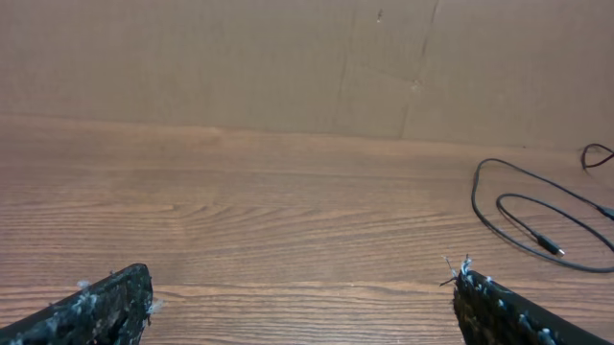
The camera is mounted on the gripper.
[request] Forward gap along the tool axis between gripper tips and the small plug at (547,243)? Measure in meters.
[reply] It's 0.244 meters.
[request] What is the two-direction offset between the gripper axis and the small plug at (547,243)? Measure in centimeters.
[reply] Go 30.6 centimeters to the right and 18.3 centimeters down.
